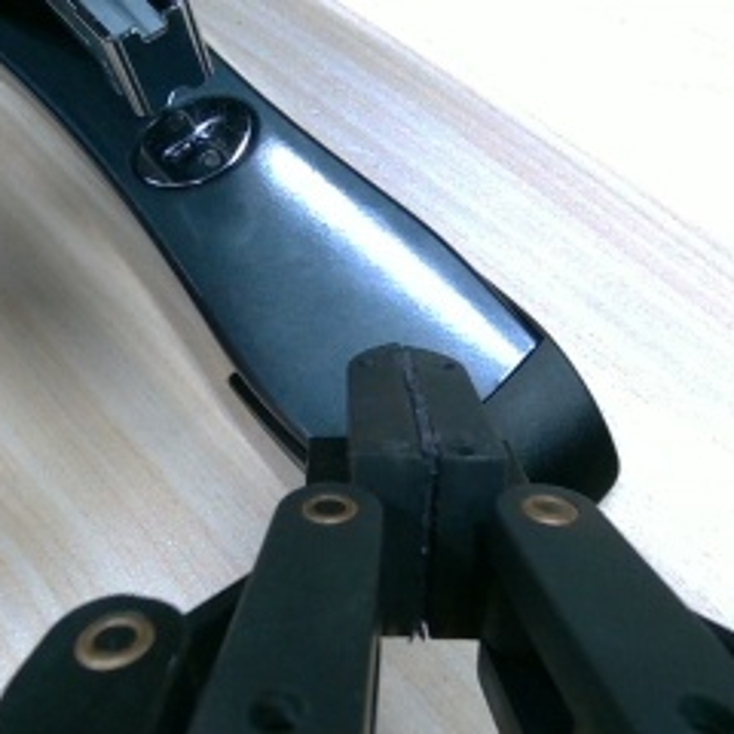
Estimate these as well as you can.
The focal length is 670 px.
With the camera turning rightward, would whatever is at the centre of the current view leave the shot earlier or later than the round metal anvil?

later

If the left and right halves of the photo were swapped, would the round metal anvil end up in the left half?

no

